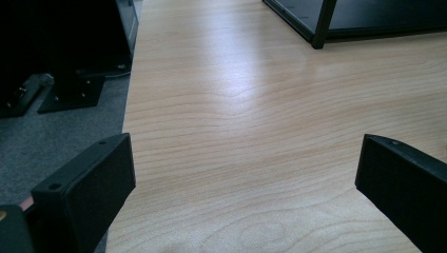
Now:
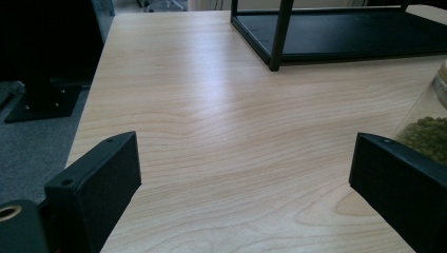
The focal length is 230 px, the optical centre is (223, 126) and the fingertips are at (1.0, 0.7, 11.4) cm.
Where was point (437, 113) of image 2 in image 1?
out of view
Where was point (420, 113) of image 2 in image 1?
out of view
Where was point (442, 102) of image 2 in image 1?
out of view
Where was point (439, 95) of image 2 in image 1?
out of view
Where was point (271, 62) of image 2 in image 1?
[314, 40]
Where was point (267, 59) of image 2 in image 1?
[309, 36]
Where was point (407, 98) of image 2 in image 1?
out of view
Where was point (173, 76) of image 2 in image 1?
[212, 57]
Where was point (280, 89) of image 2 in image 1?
[328, 67]
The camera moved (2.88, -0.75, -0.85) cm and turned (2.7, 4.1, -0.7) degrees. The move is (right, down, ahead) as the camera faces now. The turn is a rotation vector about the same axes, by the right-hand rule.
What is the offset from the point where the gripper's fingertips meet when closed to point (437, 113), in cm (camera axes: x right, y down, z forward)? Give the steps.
Match in image 1: out of view, so can't triangulate
Depth by eye ≈ 12.6 cm
Right of the camera = (x - centre x) × depth / focal length = (437 - 223) × 12.6 / 230 = 11.7 cm
Down from the camera = (y - centre y) × depth / focal length = (113 - 126) × 12.6 / 230 = -0.7 cm
Offset = (right, down, depth) - fingertips = (11.7, -0.7, 12.6) - (1.0, 0.7, 11.4) = (10.7, -1.4, 1.2) cm
Between the fingers? no
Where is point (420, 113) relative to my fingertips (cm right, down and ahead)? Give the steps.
Match in image 1: out of view, so can't triangulate
Depth by eye ≈ 13.8 cm
Right of the camera ≈ 12.0 cm
Down from the camera ≈ -0.8 cm
Offset = (right, down, depth) - fingertips = (12.0, -0.8, 13.8) - (1.0, 0.7, 11.4) = (11.0, -1.5, 2.4) cm
Between the fingers? no
